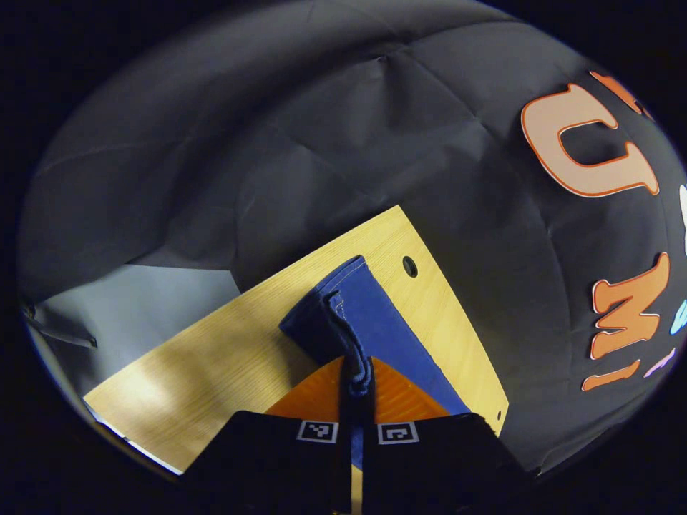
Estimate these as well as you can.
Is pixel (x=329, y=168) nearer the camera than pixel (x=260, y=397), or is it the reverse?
Pixel (x=260, y=397).
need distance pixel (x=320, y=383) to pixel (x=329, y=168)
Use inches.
Roughly 23.9 in.
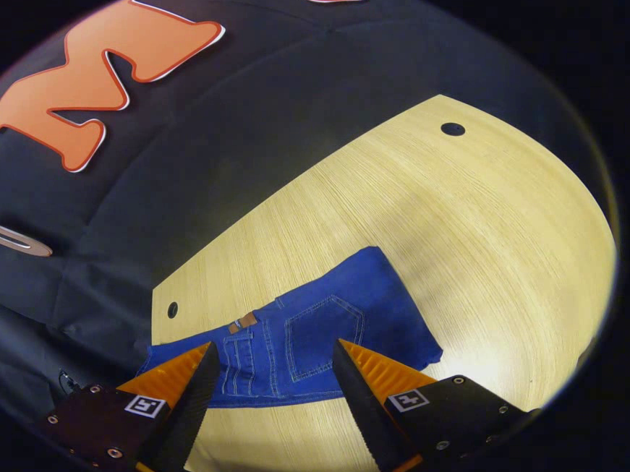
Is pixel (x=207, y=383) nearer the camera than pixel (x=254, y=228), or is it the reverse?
Pixel (x=207, y=383).
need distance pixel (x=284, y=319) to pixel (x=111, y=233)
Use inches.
Roughly 17.4 in.
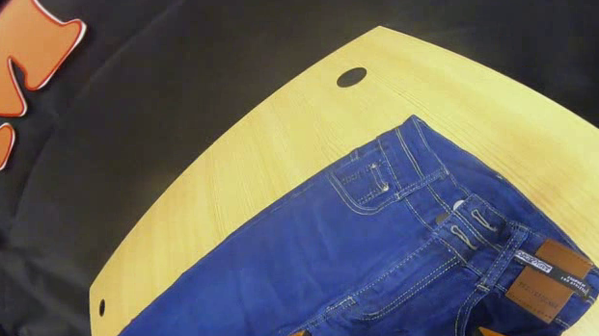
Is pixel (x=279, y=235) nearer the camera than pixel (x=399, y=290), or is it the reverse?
Pixel (x=399, y=290).
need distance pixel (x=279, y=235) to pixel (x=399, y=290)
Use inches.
Roughly 6.9 in.
